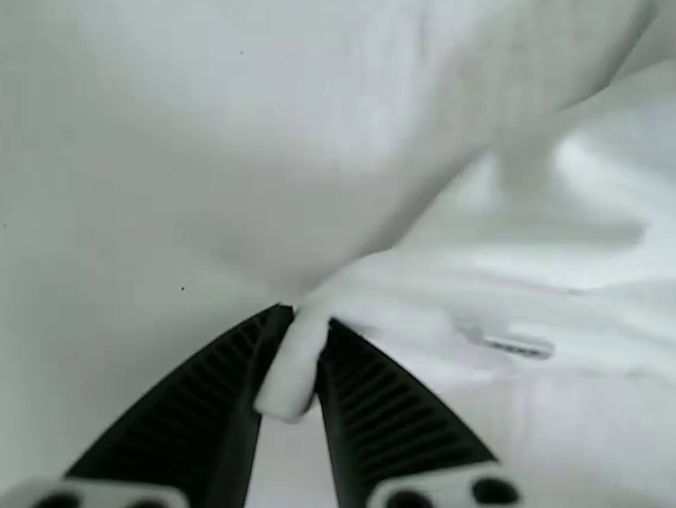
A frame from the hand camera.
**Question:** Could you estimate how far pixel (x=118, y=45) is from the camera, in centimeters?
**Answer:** approx. 17.7 cm

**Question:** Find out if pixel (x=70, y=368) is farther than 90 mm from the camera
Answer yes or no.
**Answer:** yes

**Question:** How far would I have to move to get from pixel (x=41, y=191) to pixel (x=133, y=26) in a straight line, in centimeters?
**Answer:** approx. 7.1 cm

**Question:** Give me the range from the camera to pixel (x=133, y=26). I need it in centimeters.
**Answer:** approx. 17.4 cm

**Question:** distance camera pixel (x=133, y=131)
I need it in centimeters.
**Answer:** approx. 18.5 cm

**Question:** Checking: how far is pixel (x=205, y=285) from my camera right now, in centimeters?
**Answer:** approx. 19.8 cm

